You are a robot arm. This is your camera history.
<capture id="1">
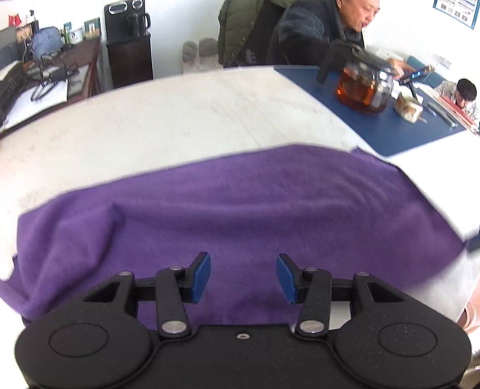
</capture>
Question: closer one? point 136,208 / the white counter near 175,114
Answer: point 136,208

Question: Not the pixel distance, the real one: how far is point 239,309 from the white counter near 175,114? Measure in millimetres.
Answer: 321

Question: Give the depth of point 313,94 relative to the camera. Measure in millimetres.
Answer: 476

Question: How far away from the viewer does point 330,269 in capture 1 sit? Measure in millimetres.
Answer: 217

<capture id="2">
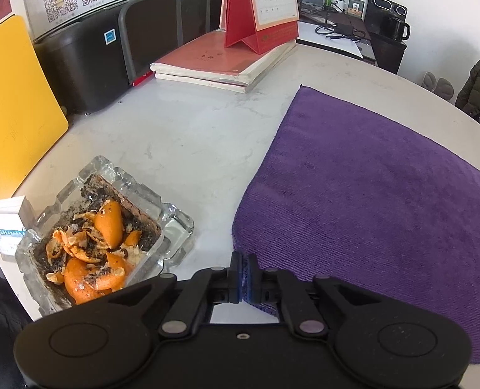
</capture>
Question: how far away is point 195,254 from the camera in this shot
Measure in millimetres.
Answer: 180

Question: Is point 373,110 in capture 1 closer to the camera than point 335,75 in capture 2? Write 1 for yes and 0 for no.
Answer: 0

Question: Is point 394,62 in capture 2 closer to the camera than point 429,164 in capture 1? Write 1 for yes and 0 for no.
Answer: 0

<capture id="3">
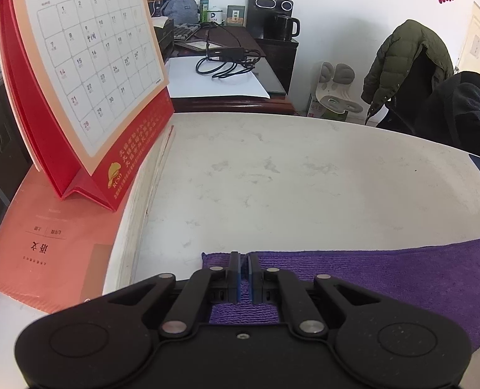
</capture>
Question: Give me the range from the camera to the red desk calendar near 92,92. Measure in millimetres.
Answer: 137

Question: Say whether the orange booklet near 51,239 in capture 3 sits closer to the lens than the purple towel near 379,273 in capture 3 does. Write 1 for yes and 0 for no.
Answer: 1

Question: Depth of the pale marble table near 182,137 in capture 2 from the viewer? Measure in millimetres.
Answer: 264

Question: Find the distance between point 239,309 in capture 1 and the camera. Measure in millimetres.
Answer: 185

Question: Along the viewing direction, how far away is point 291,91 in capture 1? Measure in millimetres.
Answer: 472

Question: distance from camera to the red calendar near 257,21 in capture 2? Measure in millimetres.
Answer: 298

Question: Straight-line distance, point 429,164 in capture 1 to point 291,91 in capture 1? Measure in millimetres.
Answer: 346

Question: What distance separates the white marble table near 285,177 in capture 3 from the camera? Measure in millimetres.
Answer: 265

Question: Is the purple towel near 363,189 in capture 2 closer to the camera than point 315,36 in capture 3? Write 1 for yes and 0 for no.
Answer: 1

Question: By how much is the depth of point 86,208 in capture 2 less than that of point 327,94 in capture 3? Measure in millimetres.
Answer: 1513

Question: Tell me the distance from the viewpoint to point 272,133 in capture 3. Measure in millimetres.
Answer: 321

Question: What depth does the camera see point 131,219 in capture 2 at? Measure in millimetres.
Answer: 187

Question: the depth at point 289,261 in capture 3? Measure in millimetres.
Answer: 196

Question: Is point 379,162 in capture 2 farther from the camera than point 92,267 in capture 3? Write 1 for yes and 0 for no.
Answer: 1

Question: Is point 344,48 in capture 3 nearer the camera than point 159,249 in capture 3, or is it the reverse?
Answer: point 159,249 in capture 3

